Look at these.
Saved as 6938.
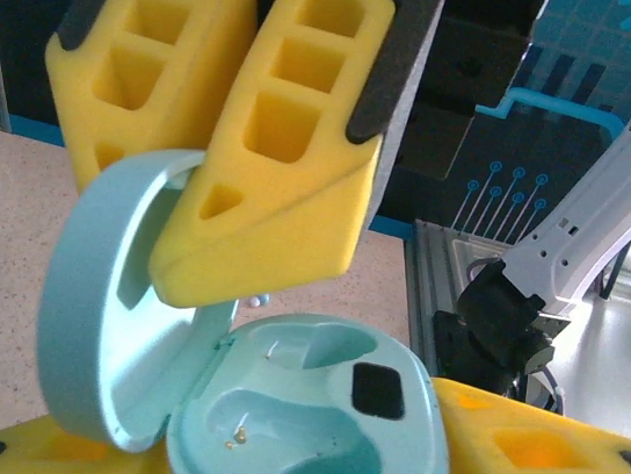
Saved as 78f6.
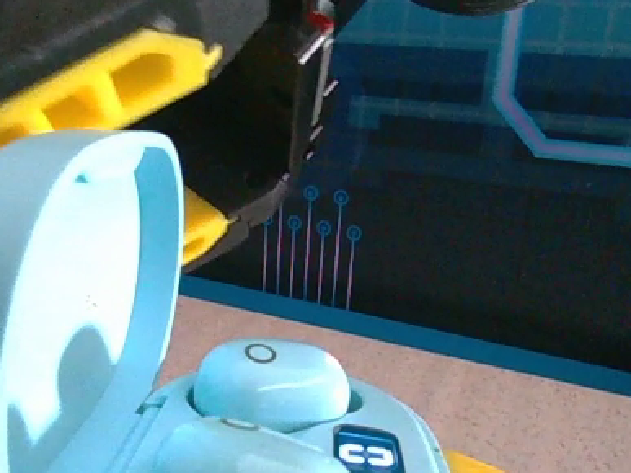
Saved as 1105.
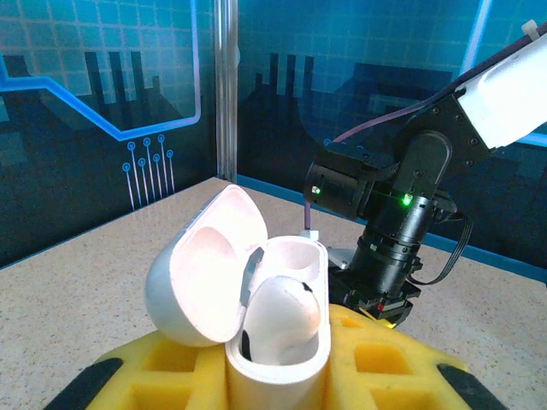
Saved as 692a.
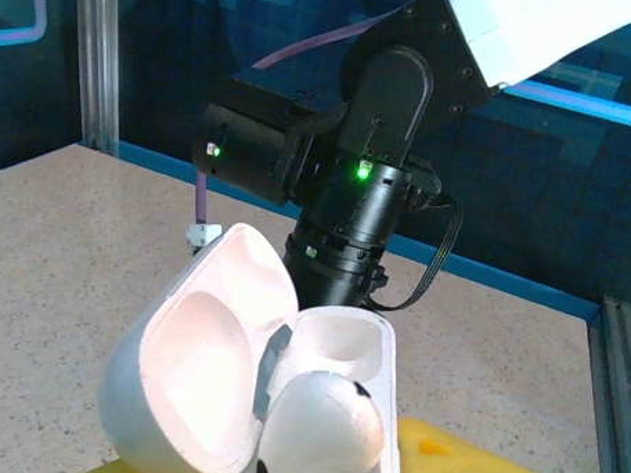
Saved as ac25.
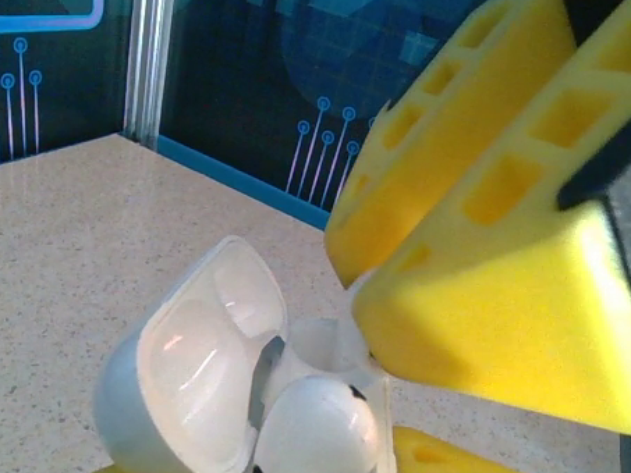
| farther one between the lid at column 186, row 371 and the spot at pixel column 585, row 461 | the spot at pixel column 585, row 461 |
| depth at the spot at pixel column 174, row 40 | 764 millimetres |
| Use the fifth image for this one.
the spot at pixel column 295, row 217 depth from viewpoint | 744 millimetres |
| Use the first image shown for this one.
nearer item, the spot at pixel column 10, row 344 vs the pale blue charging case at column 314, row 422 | the pale blue charging case at column 314, row 422 |
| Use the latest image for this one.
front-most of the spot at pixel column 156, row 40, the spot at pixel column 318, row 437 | the spot at pixel column 318, row 437 |
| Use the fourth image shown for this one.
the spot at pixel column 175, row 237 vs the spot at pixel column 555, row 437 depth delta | 167 millimetres |
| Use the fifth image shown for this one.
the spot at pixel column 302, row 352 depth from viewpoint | 91 millimetres |
